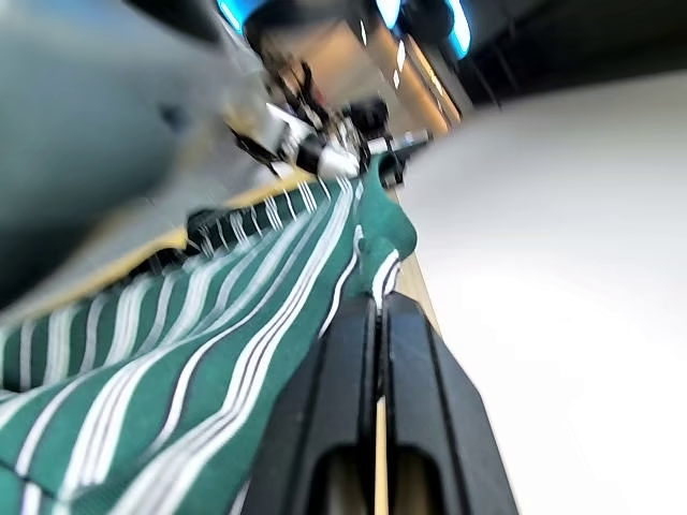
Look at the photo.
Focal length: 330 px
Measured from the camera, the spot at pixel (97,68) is 17 centimetres away.
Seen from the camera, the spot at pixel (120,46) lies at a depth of 17 centimetres.
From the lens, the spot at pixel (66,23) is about 15 centimetres away.
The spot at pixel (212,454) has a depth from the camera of 10 centimetres.
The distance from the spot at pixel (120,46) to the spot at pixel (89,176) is 7 centimetres.
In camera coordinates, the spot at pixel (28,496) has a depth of 10 centimetres.
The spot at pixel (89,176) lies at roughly 19 centimetres from the camera.
